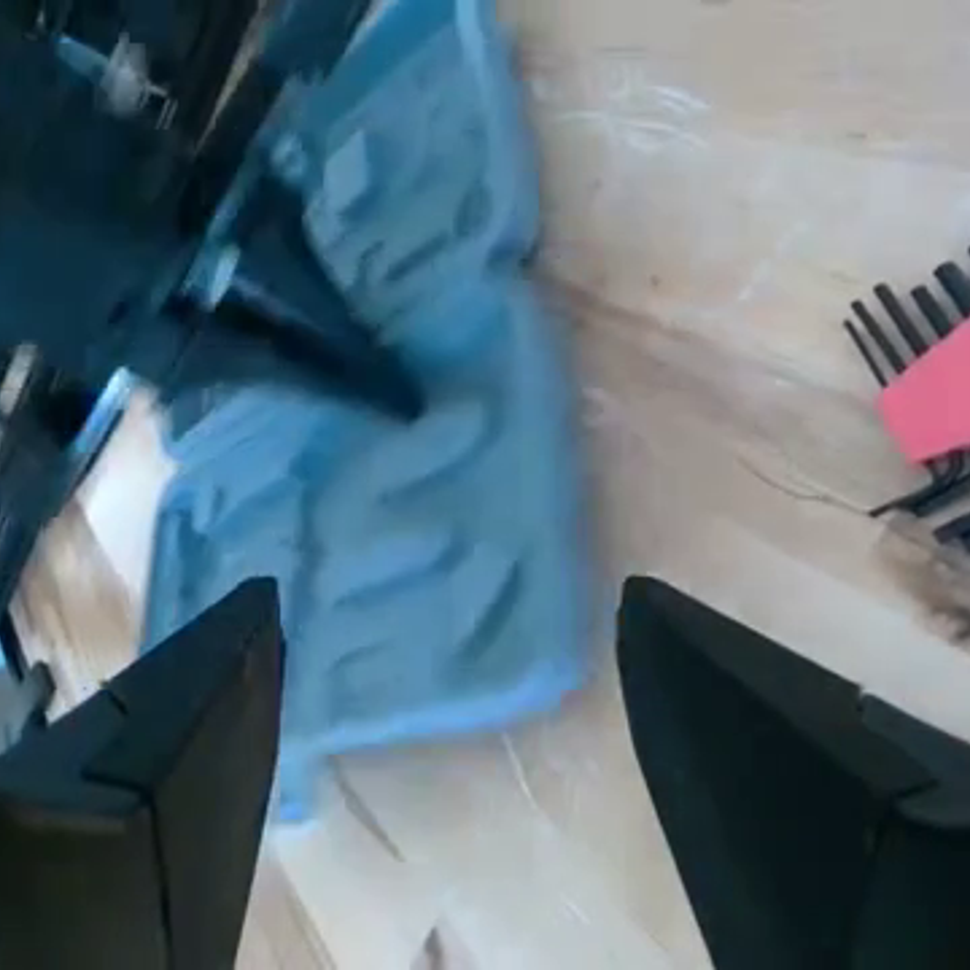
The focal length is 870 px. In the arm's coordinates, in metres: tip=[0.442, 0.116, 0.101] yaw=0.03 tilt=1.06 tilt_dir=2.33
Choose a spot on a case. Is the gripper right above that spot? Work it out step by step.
Case: pixel (389, 462)
Where the gripper would land: (855, 694)
Gap right in the picture: about -0.130 m
Gap up in the picture: about 0.086 m
Picture right, in the arm's axes = (cos(yaw), sin(yaw)) = (cos(0.03), sin(0.03)) = (1.000, 0.030)
Picture up, in the arm's axes = (-sin(yaw), cos(yaw)) = (-0.030, 1.000)
Move = gap right * picture right + gap up * picture up = -0.130 * (1.000, 0.030) + 0.086 * (-0.030, 1.000) = (-0.133, 0.082) m
New position = tip + move = (0.442, 0.116) + (-0.133, 0.082) = (0.309, 0.198) m
Length of the move = sqrt((-0.133)^2 + 0.082^2) = 0.156 m
Lined up (within 0.02 m)? 0.156 >= 0.02, so no
